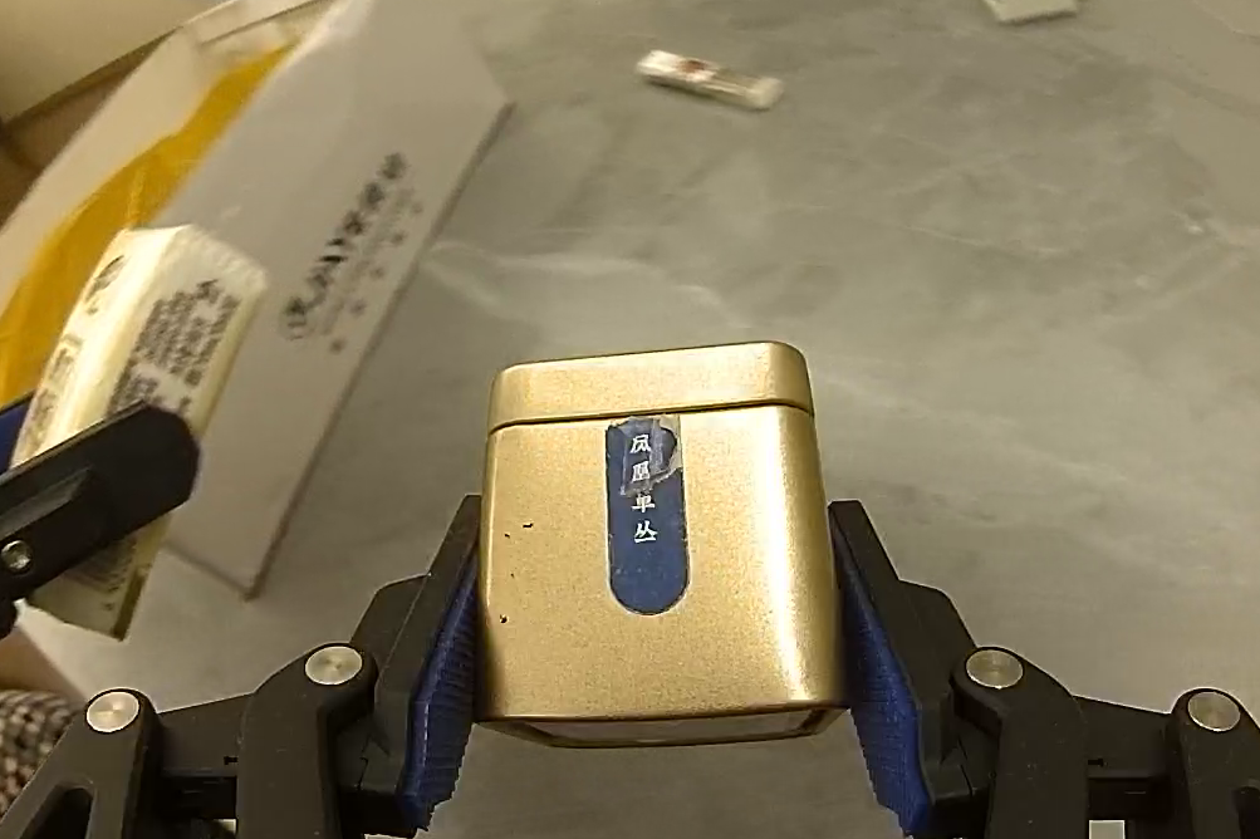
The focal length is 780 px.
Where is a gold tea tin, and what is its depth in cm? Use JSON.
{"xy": [655, 528], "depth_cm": 9.4}
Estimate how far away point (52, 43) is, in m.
3.060
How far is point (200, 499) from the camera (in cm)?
24.5
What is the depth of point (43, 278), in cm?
35.1
